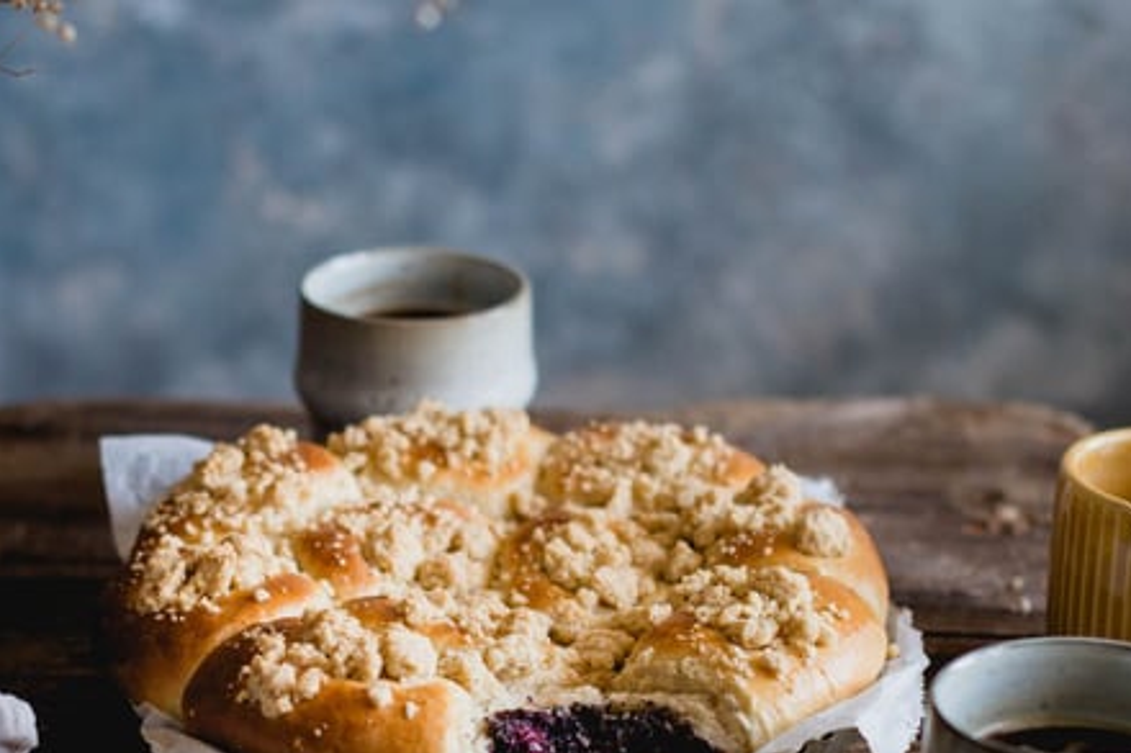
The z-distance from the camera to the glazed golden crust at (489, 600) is 1087mm.
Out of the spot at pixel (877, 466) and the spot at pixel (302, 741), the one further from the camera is the spot at pixel (877, 466).
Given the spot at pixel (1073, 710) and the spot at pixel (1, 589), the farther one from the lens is the spot at pixel (1, 589).
